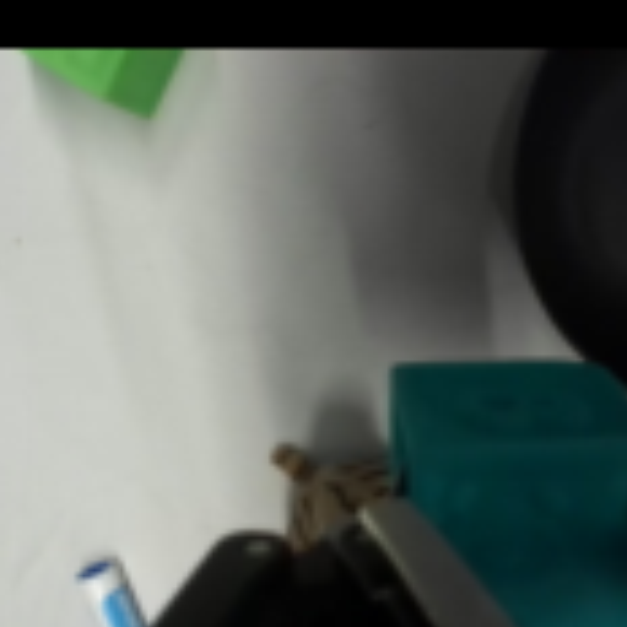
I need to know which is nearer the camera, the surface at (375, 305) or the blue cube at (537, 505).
blue cube at (537, 505)
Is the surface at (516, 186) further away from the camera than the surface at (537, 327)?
No
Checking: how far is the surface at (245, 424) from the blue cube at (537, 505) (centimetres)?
20.4
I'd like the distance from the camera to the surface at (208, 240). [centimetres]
29.9
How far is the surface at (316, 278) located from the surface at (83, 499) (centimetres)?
15.4
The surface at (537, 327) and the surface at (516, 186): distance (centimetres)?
7.5
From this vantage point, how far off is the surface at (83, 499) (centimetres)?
31.7
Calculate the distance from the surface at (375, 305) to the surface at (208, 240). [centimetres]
7.8
